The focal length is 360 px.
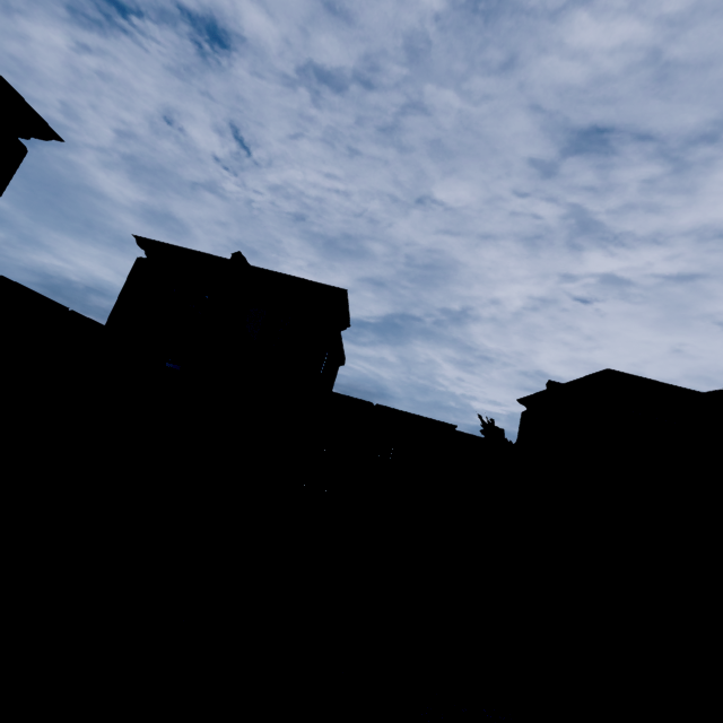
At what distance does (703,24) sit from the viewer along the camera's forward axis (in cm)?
6781

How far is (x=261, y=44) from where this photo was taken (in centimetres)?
7869

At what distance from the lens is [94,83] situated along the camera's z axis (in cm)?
7462

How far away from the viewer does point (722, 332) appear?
74.3 m

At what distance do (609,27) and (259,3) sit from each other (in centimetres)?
7154

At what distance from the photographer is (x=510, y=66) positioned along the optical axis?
7825cm

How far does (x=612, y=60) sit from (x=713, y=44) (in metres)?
16.2

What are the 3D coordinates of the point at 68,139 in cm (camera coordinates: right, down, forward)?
(-6133, -4644, 7562)

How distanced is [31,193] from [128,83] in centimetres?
3084

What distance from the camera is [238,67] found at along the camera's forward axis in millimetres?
79438

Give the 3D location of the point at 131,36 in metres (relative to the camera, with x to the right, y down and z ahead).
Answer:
(-47.06, -66.48, 74.00)

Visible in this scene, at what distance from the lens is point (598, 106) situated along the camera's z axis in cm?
7662

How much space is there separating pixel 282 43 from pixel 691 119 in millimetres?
86081

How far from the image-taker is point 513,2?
74250 millimetres

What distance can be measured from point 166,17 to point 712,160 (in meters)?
114

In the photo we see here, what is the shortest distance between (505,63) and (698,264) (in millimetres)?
59221

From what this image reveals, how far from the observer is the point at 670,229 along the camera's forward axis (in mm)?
76875

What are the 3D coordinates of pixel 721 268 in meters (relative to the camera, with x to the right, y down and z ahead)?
(73.65, -19.08, 74.00)
